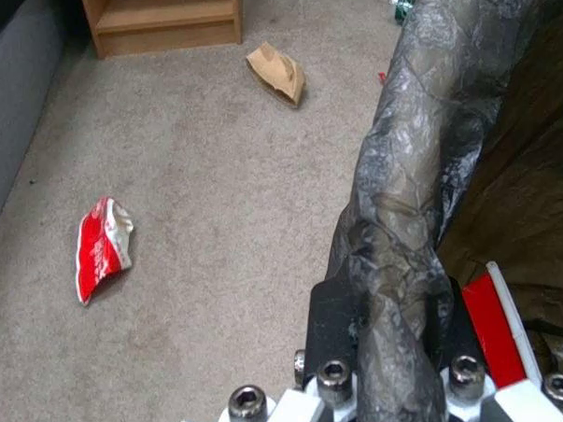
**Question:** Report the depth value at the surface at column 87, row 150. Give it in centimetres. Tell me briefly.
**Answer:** About 105.9 cm from the camera.

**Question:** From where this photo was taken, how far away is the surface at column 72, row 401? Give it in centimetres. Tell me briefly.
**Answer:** Depth: 67.9 cm.

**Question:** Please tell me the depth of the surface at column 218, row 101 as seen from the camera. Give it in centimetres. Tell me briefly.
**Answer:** Somewhere near 114.1 cm.

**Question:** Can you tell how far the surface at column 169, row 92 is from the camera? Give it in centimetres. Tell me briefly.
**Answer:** Close to 118.3 cm.

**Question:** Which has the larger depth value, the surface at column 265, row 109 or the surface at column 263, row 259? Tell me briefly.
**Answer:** The surface at column 265, row 109, it's more distant.

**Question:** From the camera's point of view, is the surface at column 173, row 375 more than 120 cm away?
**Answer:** No.

